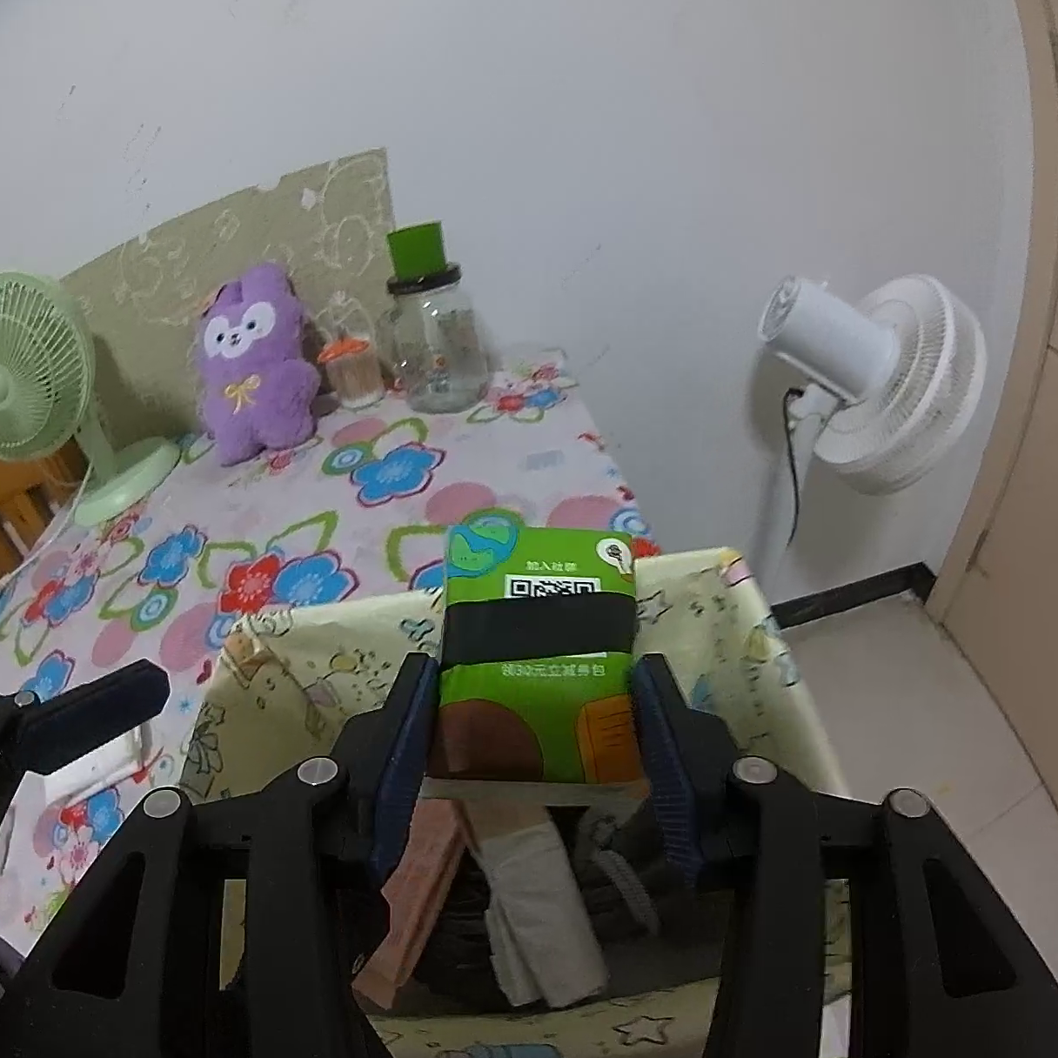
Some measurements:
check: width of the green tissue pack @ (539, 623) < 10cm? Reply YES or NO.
YES
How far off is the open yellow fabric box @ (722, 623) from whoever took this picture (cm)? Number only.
18.5
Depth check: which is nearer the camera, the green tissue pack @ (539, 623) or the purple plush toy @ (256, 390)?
green tissue pack
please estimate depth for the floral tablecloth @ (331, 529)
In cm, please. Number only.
39.6
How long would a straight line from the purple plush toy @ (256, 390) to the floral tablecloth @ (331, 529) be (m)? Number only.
0.212
